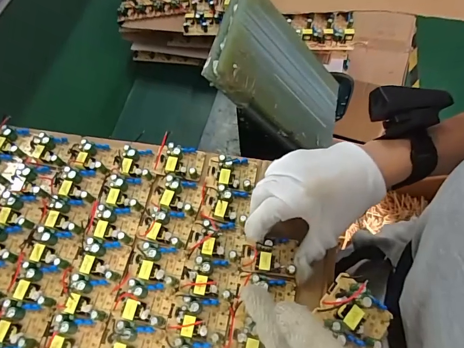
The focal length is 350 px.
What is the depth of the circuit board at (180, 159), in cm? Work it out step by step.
Opposite edges: (160, 157), (202, 168)
Real span ≈ 4.6 cm
Span in the image = sqrt((202 - 160)^2 + (168 - 157)^2) = 43 px
Distance from the camera = focal length * real span / span in the image = 350 * 4.6 / 43 = 37.4 cm
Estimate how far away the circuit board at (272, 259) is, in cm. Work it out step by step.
Opposite edges: (240, 266), (295, 267)
Real span ≈ 5.1 cm
Span in the image = sqrt((295 - 240)^2 + (267 - 266)^2) = 55 px
Distance from the camera = focal length * real span / span in the image = 350 * 5.1 / 55 = 32.5 cm
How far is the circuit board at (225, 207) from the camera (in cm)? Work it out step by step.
Opposite edges: (202, 200), (249, 200)
Real span ≈ 4.7 cm
Span in the image = 249 - 202 = 47 px
Distance from the camera = focal length * real span / span in the image = 350 * 4.7 / 47 = 35.0 cm
